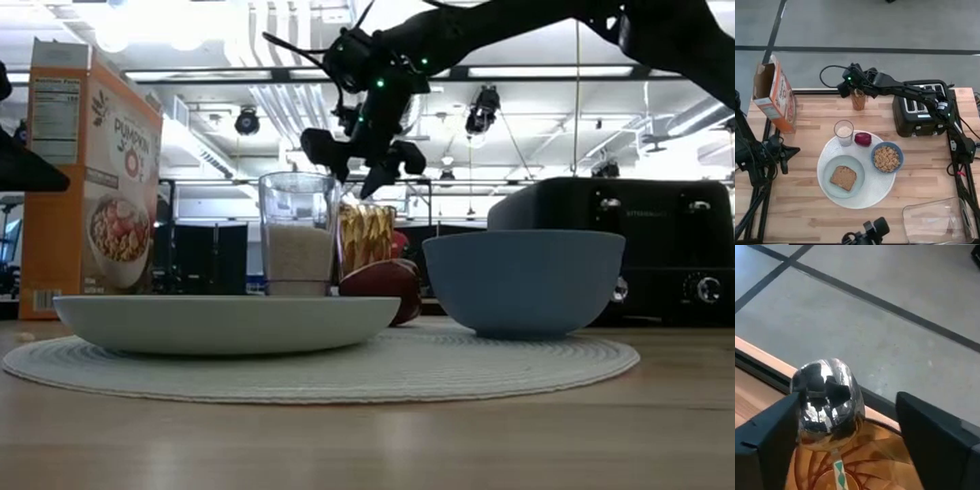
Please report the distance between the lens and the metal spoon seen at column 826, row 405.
11.8 cm
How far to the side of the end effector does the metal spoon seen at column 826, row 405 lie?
left: 1.5 cm
